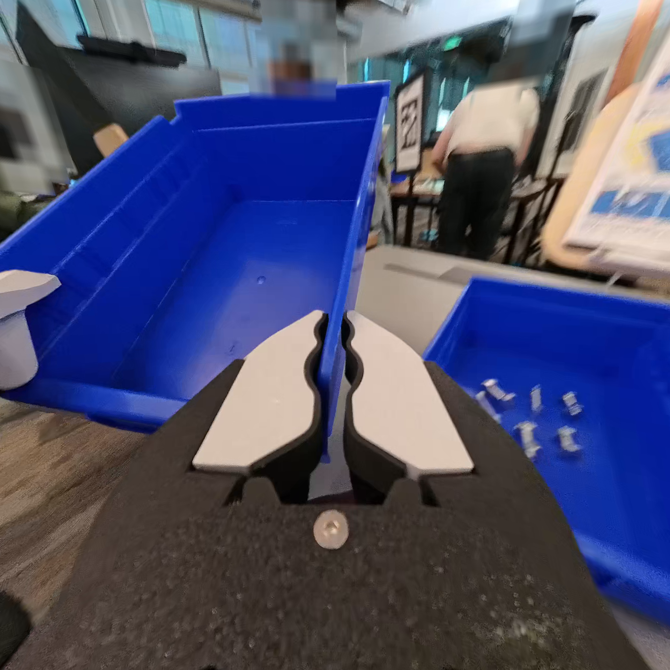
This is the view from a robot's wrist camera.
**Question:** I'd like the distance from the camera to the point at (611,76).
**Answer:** I'd say 319.8 cm.

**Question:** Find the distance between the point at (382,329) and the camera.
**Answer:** Looks like 11.1 cm.

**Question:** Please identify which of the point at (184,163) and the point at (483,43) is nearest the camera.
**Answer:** I'd say the point at (184,163).

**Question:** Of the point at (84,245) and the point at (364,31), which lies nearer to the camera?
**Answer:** It looks like the point at (84,245) is nearer.

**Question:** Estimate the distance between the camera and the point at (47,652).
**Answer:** Roughly 3.9 cm from the viewpoint.

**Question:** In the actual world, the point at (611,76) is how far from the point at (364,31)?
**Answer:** Around 384.0 cm, point to point.

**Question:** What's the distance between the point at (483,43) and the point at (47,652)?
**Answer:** I get 677.1 cm.

